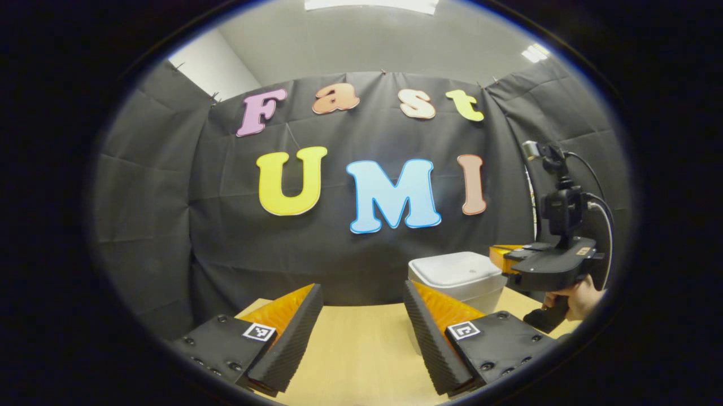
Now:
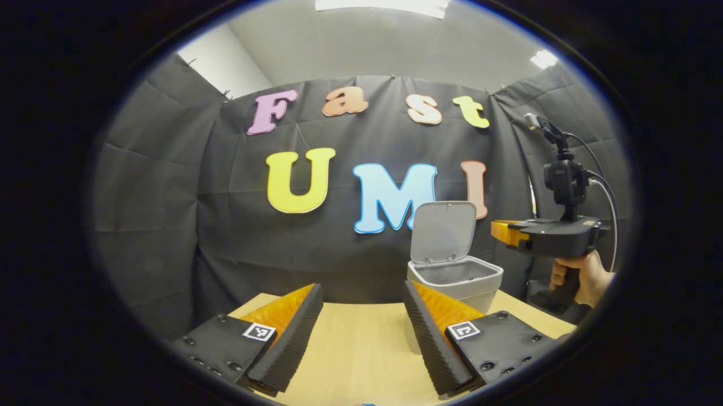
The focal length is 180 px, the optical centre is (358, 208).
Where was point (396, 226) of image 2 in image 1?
[394, 225]
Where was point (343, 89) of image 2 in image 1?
[333, 86]
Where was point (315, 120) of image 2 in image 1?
[305, 119]
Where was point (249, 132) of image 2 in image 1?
[239, 134]
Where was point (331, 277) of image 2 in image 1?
[328, 279]
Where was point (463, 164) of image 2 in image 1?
[459, 158]
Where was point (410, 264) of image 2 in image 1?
[410, 263]
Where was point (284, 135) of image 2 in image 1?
[274, 135]
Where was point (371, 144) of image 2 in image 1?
[364, 140]
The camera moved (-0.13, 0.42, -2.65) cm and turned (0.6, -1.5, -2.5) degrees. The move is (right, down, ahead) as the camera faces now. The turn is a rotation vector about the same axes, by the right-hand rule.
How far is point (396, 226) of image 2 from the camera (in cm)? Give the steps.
Match in image 1: (394, 225)
Lens distortion: small
Corrected for the turn = (394, 225) rotated by (-0.6, 1.5, 2.5) degrees = (398, 229)
Parallax in y = 229 - 226 = 3 px, too small to triangulate
Depth ~ 76.2 cm
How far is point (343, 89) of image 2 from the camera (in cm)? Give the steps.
Match in image 1: (333, 86)
Lens distortion: too large to triangulate
Depth ~ 86.5 cm
